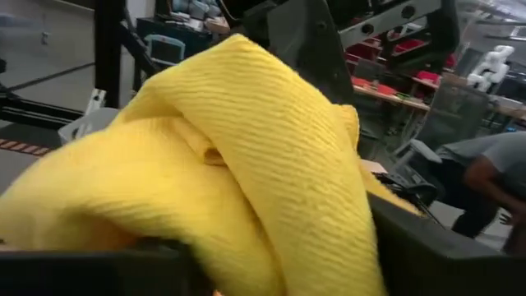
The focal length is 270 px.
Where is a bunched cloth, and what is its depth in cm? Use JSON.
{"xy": [246, 164], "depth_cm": 6.9}
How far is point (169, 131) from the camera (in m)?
0.081
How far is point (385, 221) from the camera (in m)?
0.077
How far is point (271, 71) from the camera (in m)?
0.070
